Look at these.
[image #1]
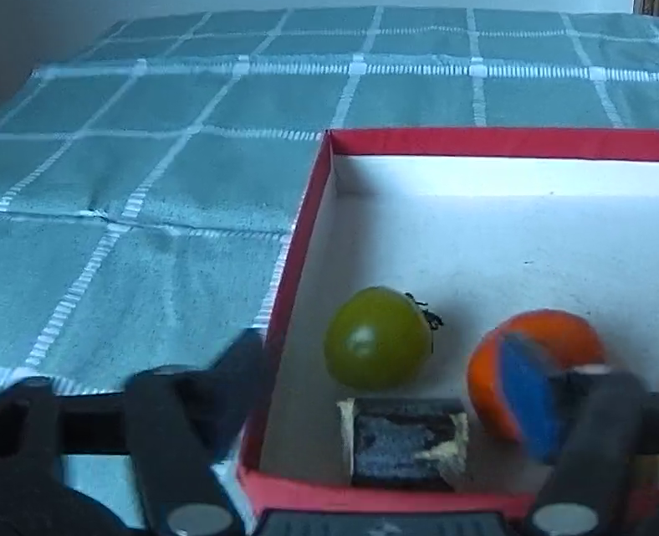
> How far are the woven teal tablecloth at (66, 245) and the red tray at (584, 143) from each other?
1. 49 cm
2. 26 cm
2.
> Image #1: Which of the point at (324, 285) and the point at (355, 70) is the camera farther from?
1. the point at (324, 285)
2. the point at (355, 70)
2.
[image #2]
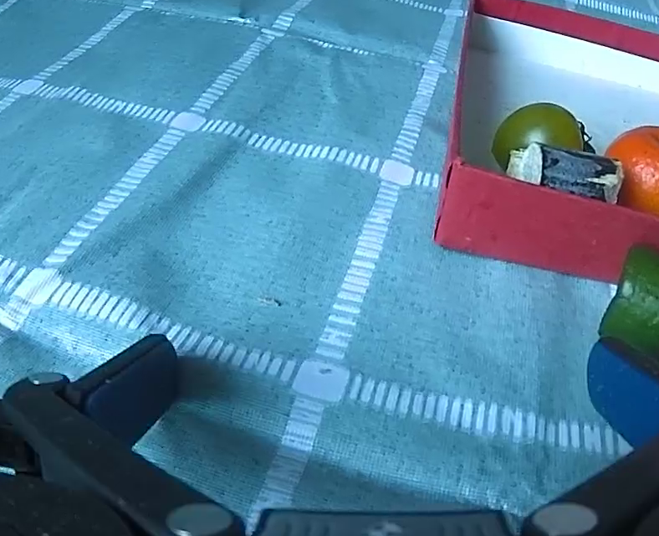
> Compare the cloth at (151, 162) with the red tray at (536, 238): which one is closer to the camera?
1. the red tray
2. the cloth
1.
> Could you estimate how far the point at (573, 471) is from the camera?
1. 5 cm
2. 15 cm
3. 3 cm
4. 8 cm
2.
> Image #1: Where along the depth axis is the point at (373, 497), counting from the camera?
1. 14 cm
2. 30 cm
1.
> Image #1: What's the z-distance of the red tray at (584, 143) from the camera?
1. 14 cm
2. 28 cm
2.
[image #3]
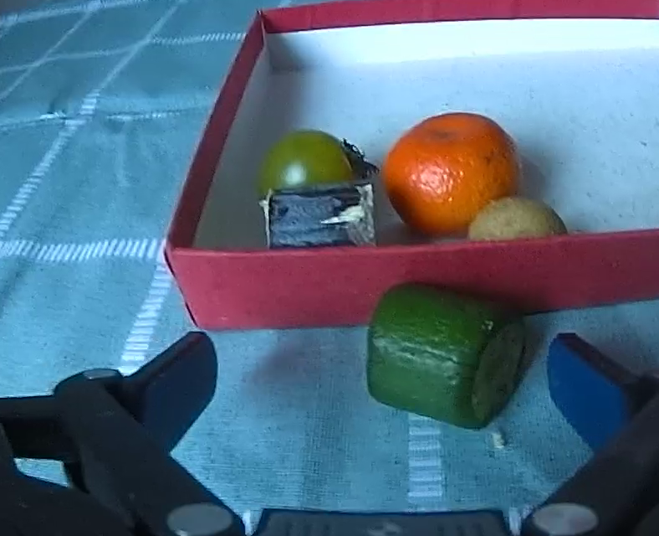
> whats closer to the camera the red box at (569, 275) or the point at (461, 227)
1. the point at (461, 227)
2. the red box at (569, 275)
2.
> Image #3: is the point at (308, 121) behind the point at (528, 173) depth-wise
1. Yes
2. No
1.
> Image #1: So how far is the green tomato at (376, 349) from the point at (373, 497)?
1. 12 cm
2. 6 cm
2.
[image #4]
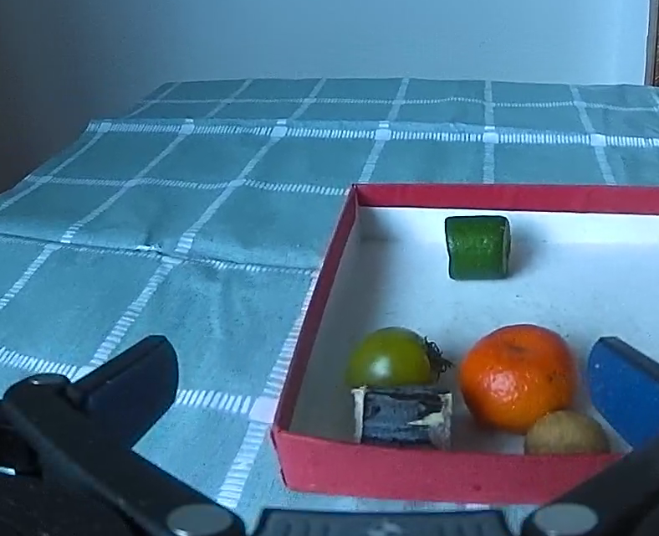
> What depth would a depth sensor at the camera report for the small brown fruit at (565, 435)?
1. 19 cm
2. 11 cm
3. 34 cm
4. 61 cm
1.
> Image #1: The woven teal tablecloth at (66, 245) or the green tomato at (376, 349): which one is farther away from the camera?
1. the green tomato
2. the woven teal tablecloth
2.
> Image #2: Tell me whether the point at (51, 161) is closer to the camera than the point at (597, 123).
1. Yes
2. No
1.
